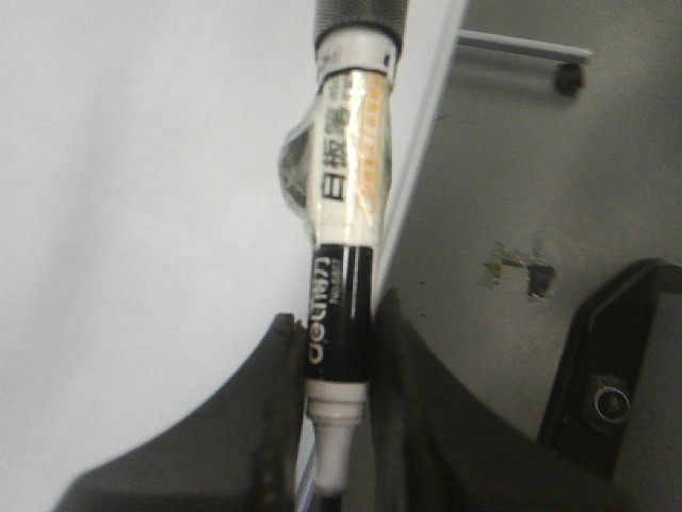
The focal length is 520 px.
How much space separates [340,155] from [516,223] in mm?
998

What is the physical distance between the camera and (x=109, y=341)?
0.30 metres

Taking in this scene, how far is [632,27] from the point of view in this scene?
1088 millimetres

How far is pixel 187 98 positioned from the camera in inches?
12.37

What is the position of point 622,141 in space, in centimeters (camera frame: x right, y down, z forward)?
(55.6, -18.0, 104.3)

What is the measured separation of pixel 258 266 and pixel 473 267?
0.76m

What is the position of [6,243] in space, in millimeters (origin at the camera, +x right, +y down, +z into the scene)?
(-178, 6, 280)

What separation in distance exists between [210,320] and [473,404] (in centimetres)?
28.0

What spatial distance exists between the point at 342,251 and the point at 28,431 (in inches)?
10.54

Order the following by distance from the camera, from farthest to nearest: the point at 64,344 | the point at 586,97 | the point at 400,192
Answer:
1. the point at 586,97
2. the point at 400,192
3. the point at 64,344

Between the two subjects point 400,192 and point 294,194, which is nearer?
point 294,194

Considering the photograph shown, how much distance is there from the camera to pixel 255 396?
84mm

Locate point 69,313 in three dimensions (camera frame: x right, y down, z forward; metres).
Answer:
(-0.152, 0.045, 0.294)

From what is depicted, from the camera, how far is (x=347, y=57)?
0.385 feet

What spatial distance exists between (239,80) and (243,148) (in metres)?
0.04

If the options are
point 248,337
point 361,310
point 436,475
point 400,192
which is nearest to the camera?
point 436,475

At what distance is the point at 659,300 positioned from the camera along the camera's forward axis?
81.2 cm

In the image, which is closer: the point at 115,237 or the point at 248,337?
the point at 115,237

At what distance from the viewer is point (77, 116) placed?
11.56 inches

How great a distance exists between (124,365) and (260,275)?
102 millimetres

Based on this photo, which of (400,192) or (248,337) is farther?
(400,192)

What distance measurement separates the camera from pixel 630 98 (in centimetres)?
105.9

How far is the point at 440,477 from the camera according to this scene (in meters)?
0.07
